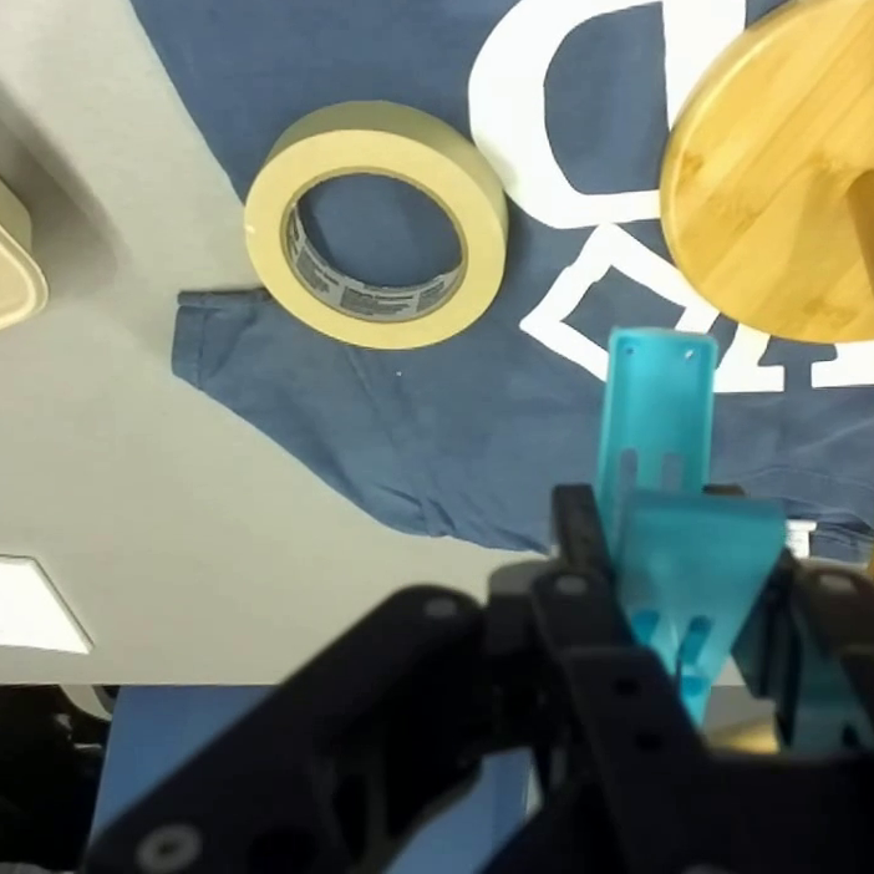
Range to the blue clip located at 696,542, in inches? I'd estimate 5.5 inches.
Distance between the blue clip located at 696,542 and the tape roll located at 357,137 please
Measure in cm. I'd say 26.8 centimetres.
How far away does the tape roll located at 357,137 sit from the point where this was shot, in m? About 0.359 metres from the camera.
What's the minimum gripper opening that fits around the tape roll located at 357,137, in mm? Something like 111 millimetres.
